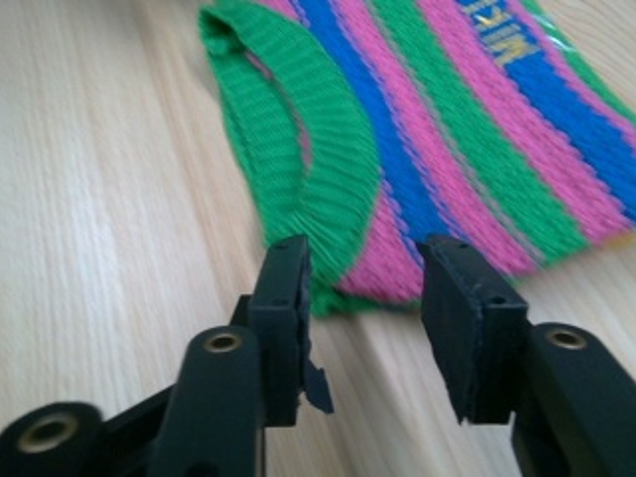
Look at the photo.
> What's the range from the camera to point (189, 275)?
14.3 cm
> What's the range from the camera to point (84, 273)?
14.3 cm
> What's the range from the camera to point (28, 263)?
14.5 cm
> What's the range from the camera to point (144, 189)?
15.6 cm
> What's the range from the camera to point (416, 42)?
17.8 cm
